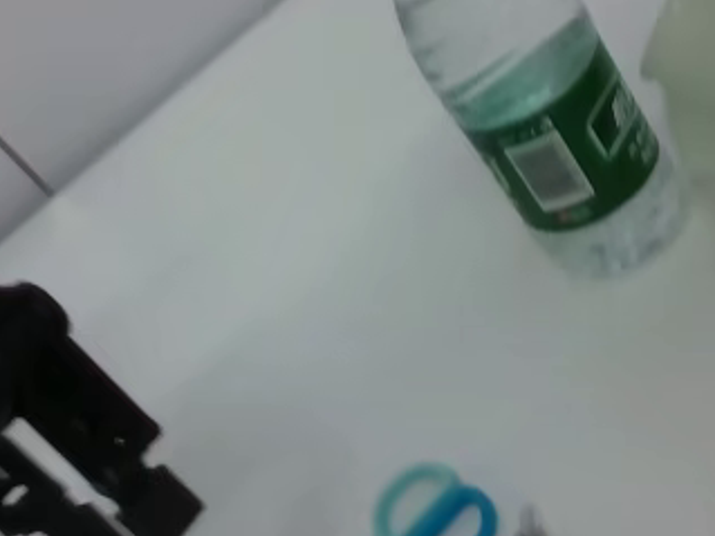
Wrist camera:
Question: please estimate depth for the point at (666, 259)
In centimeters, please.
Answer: 49.9 cm

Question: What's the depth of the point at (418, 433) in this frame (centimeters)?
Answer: 50.9 cm

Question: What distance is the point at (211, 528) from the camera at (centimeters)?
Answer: 54.0 cm

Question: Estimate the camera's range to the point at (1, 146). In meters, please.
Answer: 0.849 m

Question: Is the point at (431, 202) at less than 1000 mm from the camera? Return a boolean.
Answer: true

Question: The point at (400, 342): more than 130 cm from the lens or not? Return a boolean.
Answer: false

